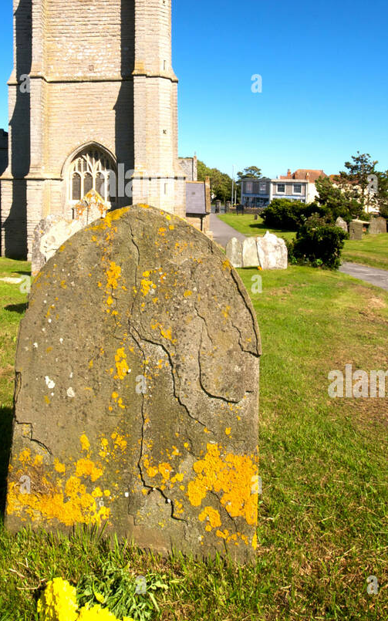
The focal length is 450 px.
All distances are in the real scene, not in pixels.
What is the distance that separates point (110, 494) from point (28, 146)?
1785 centimetres

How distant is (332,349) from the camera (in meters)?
8.22

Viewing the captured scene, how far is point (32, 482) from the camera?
3.18m

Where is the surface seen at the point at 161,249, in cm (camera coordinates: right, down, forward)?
(-22, -42, 299)

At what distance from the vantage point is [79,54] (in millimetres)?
16791

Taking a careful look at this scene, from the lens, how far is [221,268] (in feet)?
9.94

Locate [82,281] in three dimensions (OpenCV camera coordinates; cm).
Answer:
(-75, -20, 298)

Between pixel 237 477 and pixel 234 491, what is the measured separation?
0.09 metres

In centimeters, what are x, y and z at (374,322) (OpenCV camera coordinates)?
(375, 15, 1027)

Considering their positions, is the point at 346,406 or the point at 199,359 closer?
the point at 199,359

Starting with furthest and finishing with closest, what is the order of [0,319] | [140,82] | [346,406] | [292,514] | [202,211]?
[202,211] > [140,82] > [0,319] > [346,406] > [292,514]

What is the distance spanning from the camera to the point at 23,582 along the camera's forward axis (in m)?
2.91

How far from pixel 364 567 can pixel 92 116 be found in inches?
700

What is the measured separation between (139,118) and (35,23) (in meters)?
5.88

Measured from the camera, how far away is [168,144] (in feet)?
57.6

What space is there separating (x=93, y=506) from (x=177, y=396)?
0.93 metres

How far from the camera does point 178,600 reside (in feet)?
9.79

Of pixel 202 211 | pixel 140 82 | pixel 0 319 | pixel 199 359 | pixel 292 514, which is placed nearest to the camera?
pixel 199 359

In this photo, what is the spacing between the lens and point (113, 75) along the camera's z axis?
55.8 feet

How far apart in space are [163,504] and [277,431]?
7.35 ft

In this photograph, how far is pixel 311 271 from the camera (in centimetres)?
1576

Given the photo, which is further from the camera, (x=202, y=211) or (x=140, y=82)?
(x=202, y=211)
